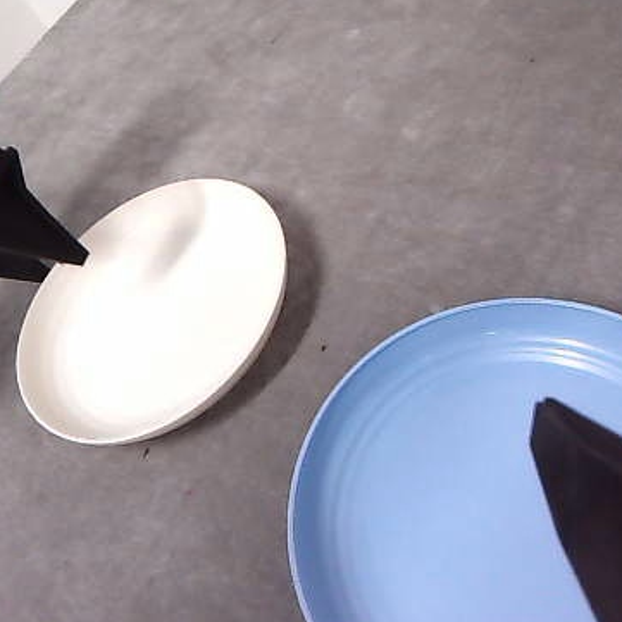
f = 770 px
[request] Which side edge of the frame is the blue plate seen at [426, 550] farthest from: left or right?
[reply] left
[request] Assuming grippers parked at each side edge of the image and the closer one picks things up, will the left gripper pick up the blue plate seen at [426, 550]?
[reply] no
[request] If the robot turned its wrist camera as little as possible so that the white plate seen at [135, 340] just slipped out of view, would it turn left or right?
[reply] right
